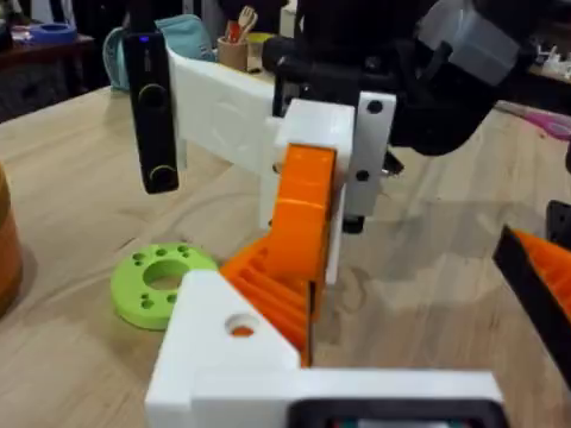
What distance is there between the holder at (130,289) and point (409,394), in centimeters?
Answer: That's roughly 30 centimeters.
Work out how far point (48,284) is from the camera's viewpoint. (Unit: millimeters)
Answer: The depth is 359 millimeters.
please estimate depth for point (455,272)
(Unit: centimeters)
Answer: About 41 centimeters from the camera.
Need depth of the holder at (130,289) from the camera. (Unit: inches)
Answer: I'd estimate 13 inches.
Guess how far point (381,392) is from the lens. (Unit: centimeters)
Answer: Somewhere near 7 centimeters.
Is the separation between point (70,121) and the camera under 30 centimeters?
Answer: No
